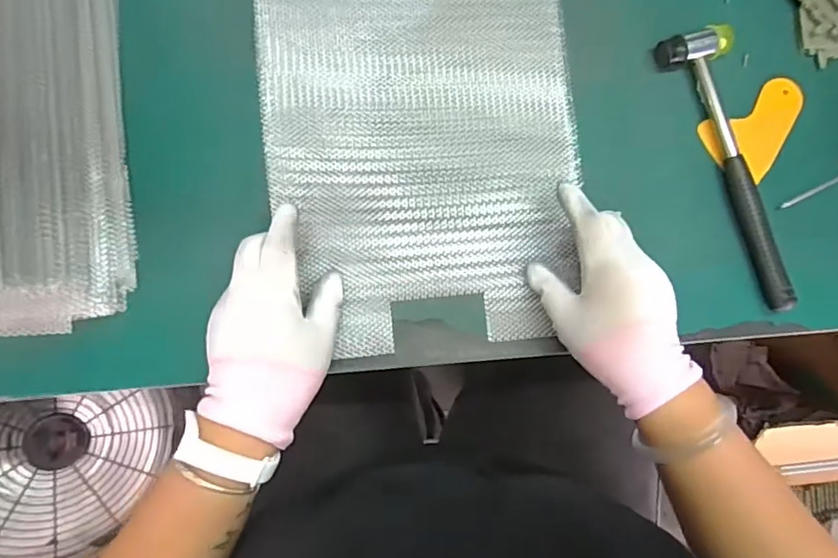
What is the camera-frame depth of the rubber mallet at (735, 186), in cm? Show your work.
Edges: (695, 31), (776, 312)
Actual span across the view ≈ 24.8 cm
Apparent span = √((776 - 695)² + (312 - 31)²) = 292 px
Focal length ≈ 560 px
Distance from the camera = focal length · actual span / apparent span = 560 · 24.8 / 292 = 47.6 cm
